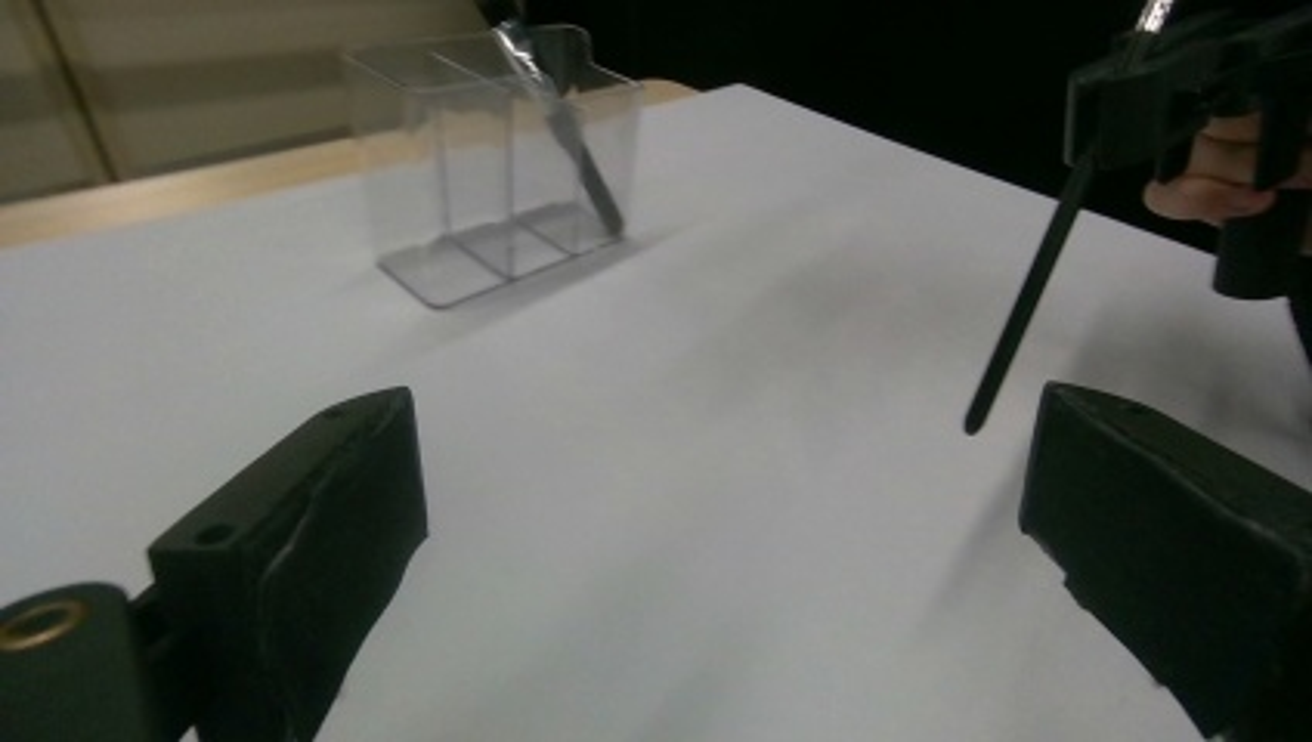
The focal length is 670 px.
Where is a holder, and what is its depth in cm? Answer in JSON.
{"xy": [490, 162], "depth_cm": 28.6}
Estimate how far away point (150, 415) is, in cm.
24.1
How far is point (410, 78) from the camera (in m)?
0.30
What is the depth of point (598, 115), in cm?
31.8
